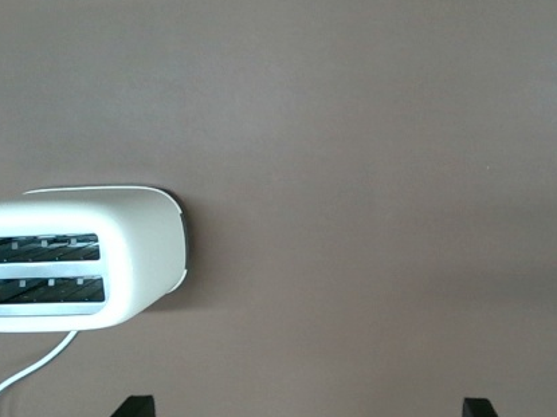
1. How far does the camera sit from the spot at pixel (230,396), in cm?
68.4
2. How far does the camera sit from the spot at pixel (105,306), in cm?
52.1
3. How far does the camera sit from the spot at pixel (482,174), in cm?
60.1
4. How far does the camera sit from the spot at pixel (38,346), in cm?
71.4
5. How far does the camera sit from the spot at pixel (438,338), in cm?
63.2
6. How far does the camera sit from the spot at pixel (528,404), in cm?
62.3
